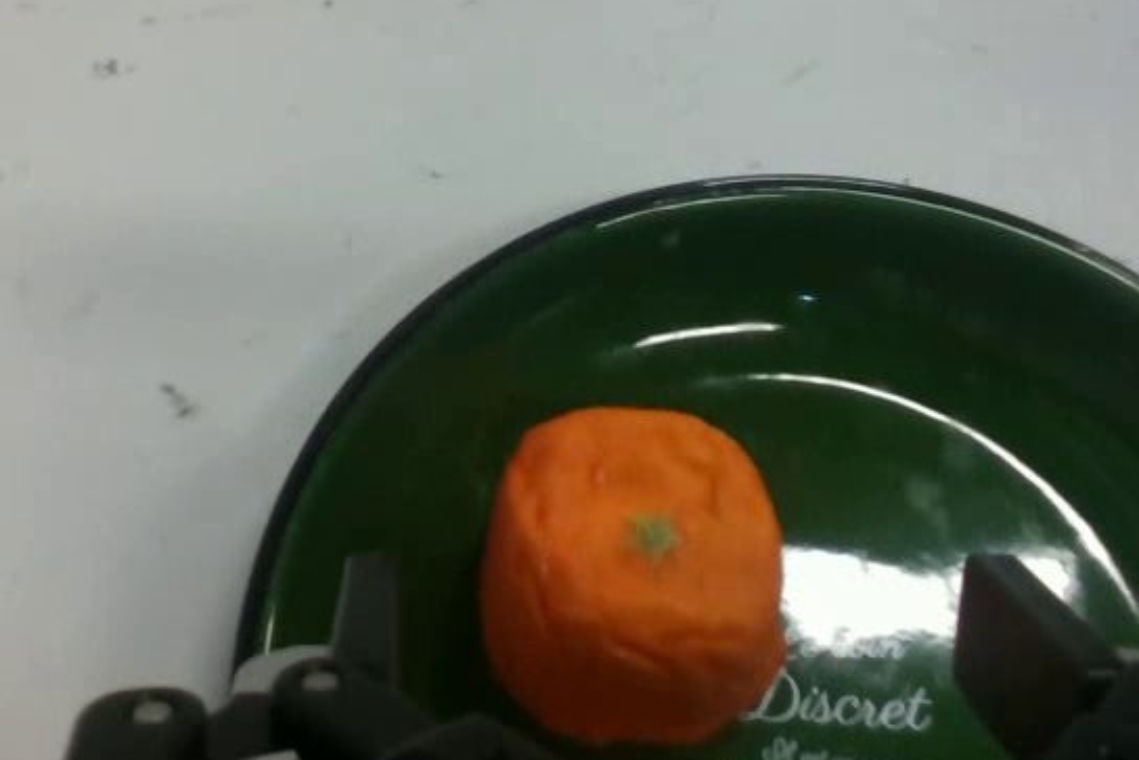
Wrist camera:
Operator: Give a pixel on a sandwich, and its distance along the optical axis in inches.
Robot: sandwich not visible
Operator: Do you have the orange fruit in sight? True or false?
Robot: true
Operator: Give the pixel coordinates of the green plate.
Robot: <430, 398>
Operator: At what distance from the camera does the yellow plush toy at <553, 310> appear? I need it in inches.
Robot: not in frame
